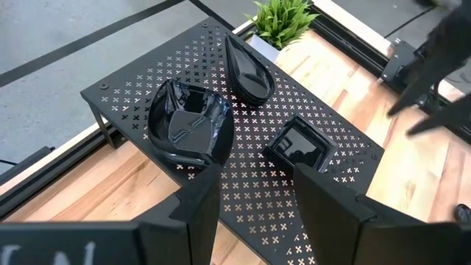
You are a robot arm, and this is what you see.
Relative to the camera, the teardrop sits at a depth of 0.289 m.
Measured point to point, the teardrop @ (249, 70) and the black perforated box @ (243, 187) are 0.139 m apart.
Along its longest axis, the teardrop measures 0.072 m.
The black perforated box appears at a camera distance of 0.251 m.
